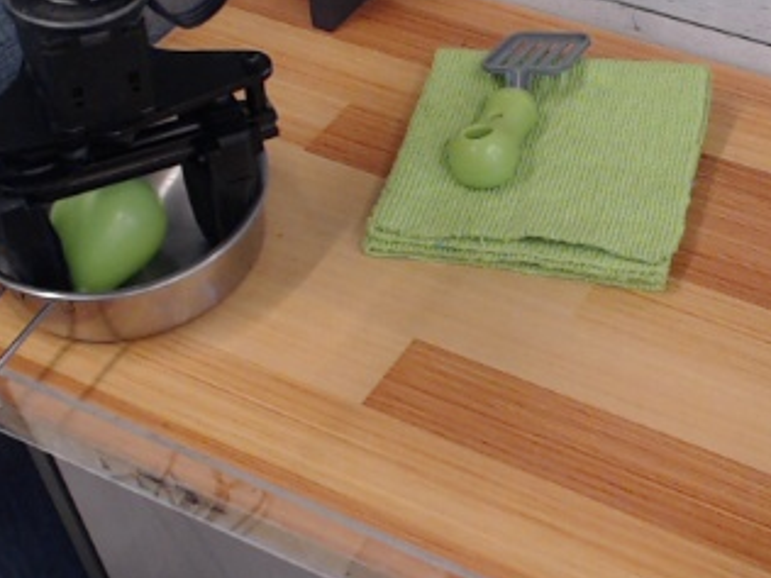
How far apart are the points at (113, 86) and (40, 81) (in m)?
0.03
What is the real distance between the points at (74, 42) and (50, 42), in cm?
0.7
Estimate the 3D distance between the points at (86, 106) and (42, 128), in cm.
1.7
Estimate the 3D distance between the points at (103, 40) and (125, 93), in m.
0.02
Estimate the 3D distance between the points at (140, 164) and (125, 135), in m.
0.02
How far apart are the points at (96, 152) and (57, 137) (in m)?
0.02
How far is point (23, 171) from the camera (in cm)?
44.4
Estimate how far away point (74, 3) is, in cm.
40.1
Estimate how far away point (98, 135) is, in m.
0.43
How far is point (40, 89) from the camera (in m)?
0.44
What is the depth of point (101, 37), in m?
0.41
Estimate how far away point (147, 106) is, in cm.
43.7
